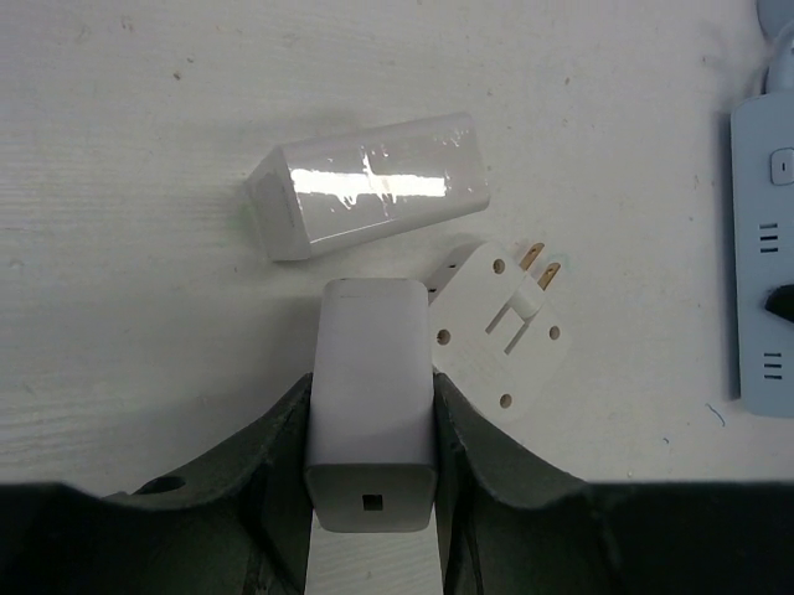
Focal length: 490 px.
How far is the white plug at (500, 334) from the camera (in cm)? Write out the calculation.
True span: about 7.1 cm
Endpoints: (493, 242), (507, 420)
Span in pixels = sqrt((507 - 493)^2 + (420 - 242)^2) = 179 px
Distance = focal length * true span / span in pixels = 490 * 7.1 / 179 = 19.4 cm
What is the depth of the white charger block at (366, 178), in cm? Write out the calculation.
True span: about 2.6 cm
Endpoints: (355, 132), (380, 237)
Span in pixels = sqrt((380 - 355)^2 + (237 - 132)^2) = 108 px
Distance = focal length * true span / span in pixels = 490 * 2.6 / 108 = 11.8 cm
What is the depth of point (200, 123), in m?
0.152
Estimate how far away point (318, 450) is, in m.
0.115
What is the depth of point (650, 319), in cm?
25.3
